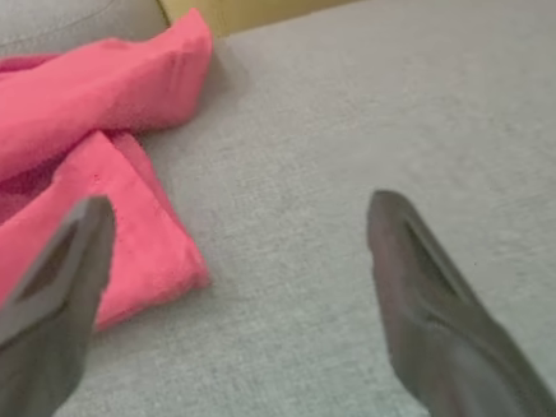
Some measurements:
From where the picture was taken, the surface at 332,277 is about 21.0 cm away.
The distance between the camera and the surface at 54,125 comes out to 22.9 cm.
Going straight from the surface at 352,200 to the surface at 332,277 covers 3.7 cm.
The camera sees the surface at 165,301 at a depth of 20.6 cm.
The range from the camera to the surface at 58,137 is 23.0 cm.
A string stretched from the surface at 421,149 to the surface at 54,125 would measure 14.3 cm.
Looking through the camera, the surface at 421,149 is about 25.4 cm away.
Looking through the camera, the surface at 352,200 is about 23.5 cm away.
